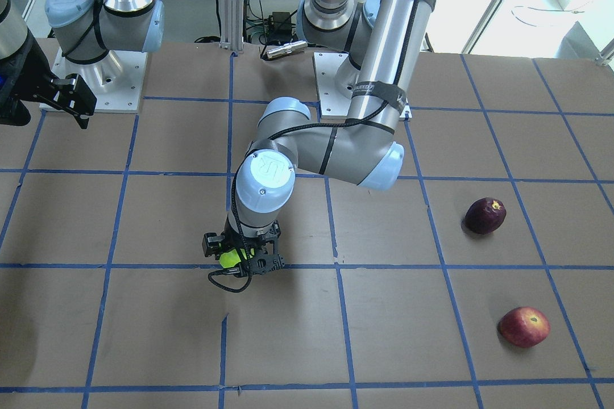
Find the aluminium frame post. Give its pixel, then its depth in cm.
(231, 11), 108.2 cm
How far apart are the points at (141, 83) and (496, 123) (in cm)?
98.9
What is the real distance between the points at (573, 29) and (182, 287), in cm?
297.7
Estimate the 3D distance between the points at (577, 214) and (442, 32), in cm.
199.2
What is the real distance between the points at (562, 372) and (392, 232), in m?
0.42
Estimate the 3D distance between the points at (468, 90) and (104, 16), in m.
1.00
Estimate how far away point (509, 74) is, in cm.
120.7
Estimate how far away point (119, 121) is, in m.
1.04
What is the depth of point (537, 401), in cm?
74.6
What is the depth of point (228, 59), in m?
1.16
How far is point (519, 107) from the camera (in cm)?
114.2
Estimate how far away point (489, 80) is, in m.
1.18
